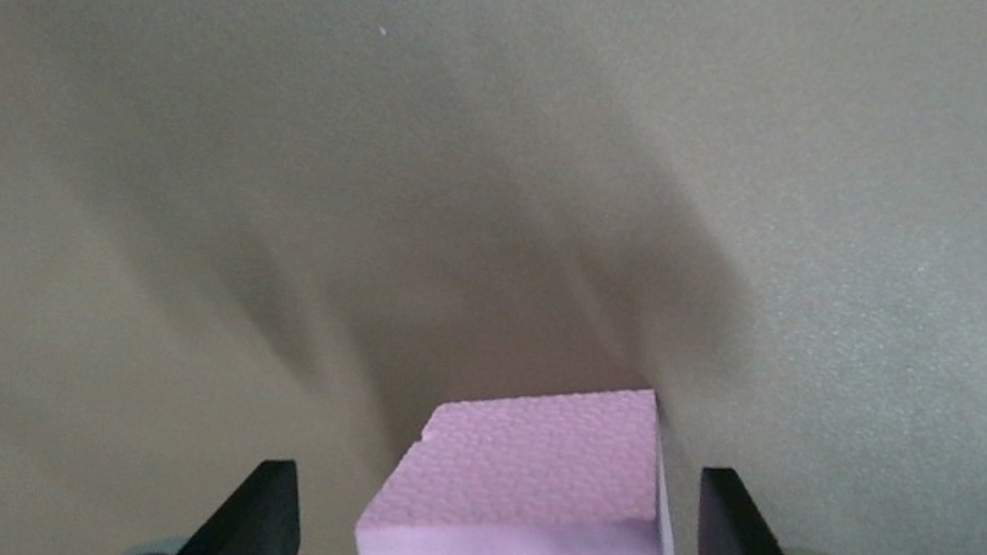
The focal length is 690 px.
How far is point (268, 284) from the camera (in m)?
0.191
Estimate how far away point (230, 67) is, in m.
0.180
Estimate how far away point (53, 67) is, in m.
0.187
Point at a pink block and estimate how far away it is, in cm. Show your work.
Location: (515, 534)
Edges: (358, 543), (666, 523)
Apparent span = √((666 - 358)² + (543 - 523)²) = 309 px
Physical span ≈ 6.0 cm
Distance from the camera = focal length · physical span / apparent span = 690 · 6.0 / 309 = 13.4 cm
